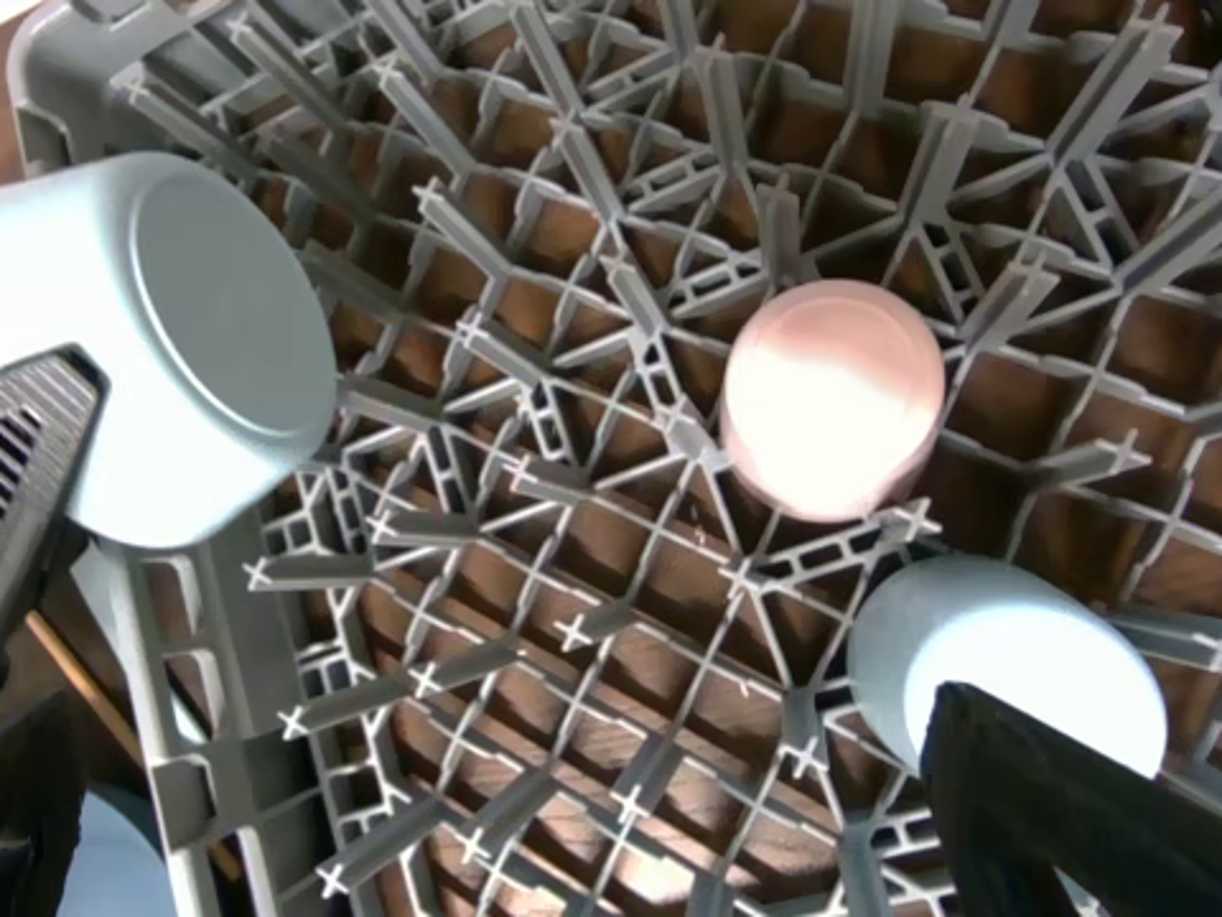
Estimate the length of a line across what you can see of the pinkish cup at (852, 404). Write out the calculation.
Actual span ≈ 5.6 cm
Endpoints: (728, 376), (936, 424)
Span in the image = √((936 − 728)² + (424 − 376)²) = 213 px
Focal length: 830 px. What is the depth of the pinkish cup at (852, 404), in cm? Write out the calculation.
Distance = focal length × actual span ÷ span in the image = 830 × 5.6 ÷ 213 = 21.8 cm
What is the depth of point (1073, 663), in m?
0.199
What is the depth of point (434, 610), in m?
0.358
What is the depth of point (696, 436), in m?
0.323
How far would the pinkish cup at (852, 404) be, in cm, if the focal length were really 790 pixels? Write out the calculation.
Distance = focal length × actual span ÷ span in the image = 790 × 5.6 ÷ 213 = 20.8 cm
